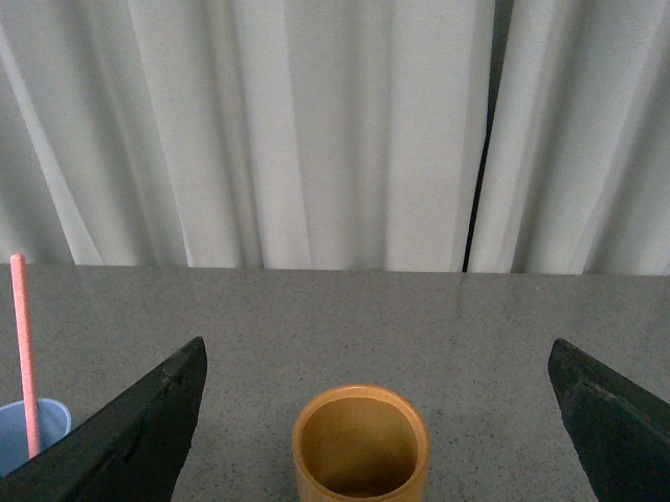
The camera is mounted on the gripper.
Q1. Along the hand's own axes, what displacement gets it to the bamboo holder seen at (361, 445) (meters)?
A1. 0.011 m to the right, 0.200 m down and 0.117 m forward

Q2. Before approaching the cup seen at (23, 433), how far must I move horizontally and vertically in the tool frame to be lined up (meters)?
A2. 0.242 m to the left and 0.201 m down

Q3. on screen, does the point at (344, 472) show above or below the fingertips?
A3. below

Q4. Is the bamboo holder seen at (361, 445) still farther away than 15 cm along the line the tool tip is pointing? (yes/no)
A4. no

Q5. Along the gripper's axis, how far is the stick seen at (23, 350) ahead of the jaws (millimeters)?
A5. 143 mm

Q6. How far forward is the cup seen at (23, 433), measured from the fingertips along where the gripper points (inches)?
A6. 4.9 in

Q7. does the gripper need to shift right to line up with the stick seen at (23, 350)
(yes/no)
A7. no

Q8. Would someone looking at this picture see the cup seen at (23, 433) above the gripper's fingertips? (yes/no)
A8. no

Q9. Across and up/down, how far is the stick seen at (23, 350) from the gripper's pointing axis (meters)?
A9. 0.229 m to the left and 0.134 m down

